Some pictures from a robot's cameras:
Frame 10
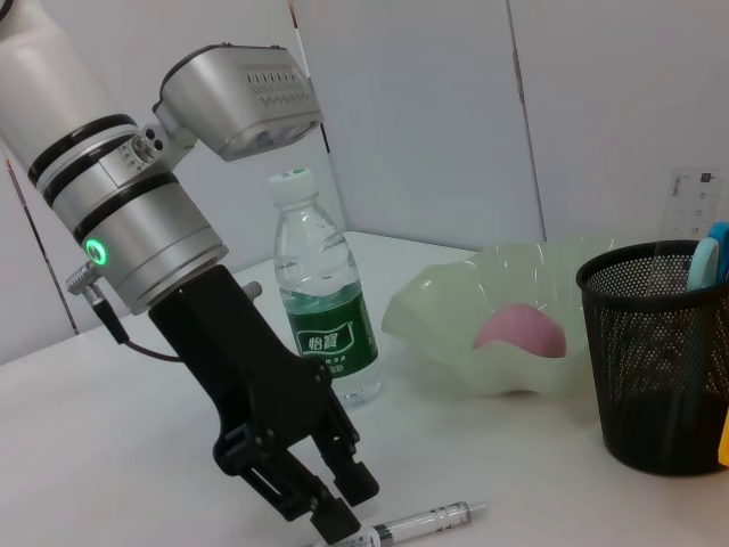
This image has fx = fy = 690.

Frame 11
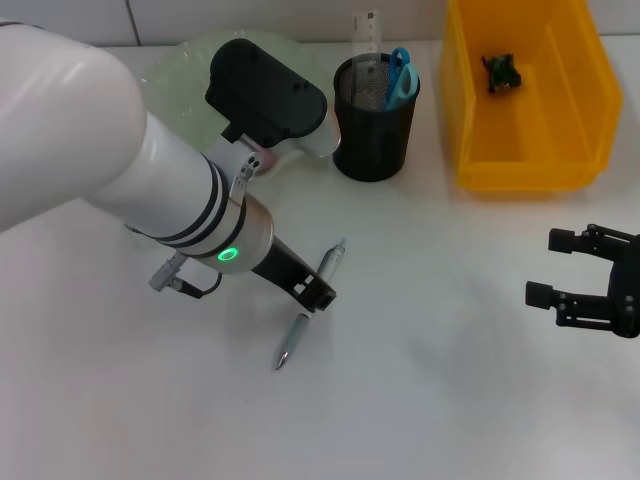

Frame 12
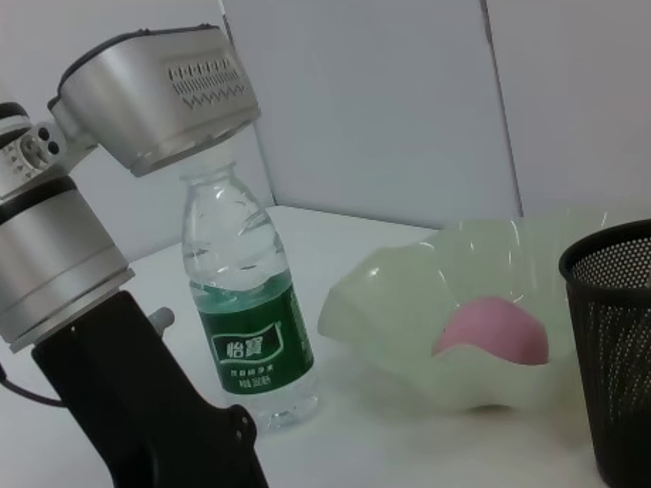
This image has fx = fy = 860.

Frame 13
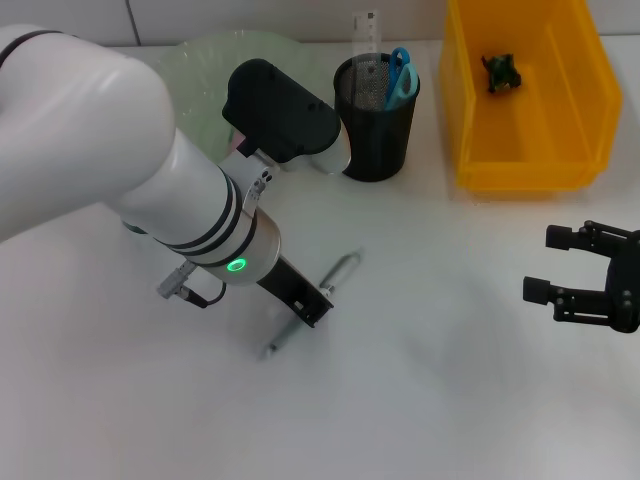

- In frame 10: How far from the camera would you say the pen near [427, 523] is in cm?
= 37.2
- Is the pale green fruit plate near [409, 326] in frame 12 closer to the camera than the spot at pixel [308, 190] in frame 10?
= Nope.
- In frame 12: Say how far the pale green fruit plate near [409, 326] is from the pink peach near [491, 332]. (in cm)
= 11.0
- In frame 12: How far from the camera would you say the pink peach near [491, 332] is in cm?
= 46.5
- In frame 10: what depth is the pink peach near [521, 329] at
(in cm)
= 46.8
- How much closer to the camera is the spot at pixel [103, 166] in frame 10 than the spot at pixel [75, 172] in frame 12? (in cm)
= 60.3
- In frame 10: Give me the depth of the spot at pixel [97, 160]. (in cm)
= 30.6
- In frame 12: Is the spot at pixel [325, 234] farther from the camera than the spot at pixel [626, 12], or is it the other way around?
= spot at pixel [325, 234]
